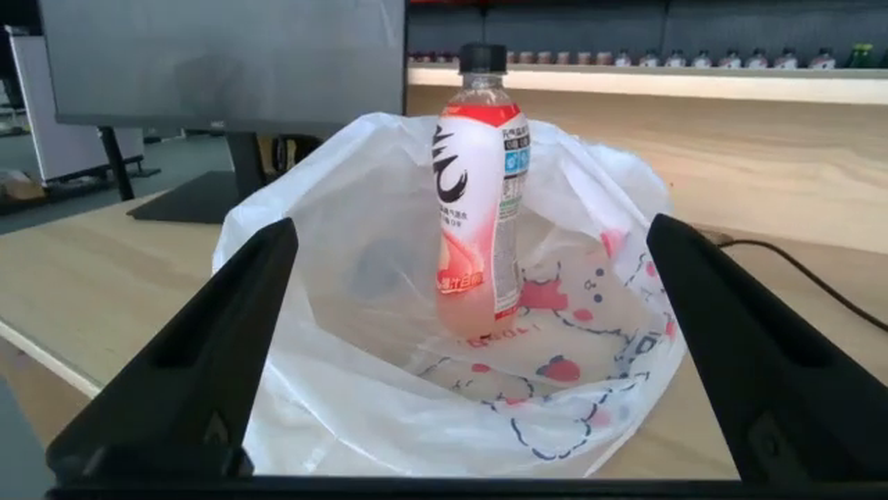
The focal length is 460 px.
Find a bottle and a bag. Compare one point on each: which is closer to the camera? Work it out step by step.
Bottle: pixel (482, 136), depth ≈ 28.2 cm
Bag: pixel (390, 400), depth ≈ 25.3 cm
Comparison: 25.3 < 28.2
Answer: bag
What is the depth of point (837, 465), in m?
0.064
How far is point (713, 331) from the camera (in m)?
0.096
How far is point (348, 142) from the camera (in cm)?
30.4
